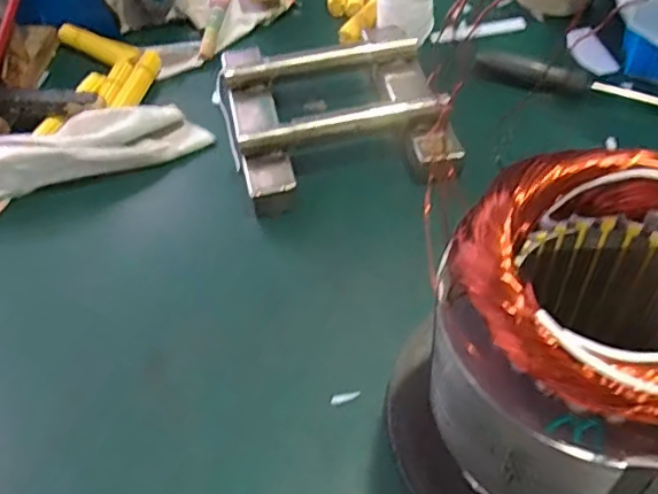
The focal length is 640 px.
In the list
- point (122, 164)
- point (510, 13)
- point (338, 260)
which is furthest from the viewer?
point (510, 13)

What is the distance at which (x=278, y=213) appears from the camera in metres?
0.524

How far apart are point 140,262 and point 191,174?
107 millimetres

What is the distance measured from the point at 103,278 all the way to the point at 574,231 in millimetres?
333

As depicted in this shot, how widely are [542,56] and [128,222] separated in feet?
1.355

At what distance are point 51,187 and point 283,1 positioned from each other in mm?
323

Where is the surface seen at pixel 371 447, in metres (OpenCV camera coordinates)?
(0.026, 0.121, 0.386)

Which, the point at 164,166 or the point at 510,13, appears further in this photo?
the point at 510,13

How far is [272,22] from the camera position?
693 millimetres

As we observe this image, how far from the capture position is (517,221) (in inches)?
11.22

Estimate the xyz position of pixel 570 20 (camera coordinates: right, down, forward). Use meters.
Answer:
(0.247, -0.232, 0.651)

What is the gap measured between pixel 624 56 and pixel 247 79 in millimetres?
353

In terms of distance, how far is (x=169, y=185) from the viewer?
1.820ft

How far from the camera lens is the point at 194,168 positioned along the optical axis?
0.565 meters

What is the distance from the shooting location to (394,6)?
610 mm

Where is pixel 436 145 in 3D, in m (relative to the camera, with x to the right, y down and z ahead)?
(0.089, -0.084, 0.524)

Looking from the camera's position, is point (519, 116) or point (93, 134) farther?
point (519, 116)

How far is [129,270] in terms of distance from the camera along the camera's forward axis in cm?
48.3

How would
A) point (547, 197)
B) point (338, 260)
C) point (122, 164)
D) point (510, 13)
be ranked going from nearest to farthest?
point (547, 197) → point (338, 260) → point (122, 164) → point (510, 13)

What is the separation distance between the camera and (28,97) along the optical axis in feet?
1.910

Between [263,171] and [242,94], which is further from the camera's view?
[242,94]

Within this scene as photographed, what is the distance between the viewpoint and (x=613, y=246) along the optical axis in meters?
0.322

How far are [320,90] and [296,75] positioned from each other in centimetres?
2.6
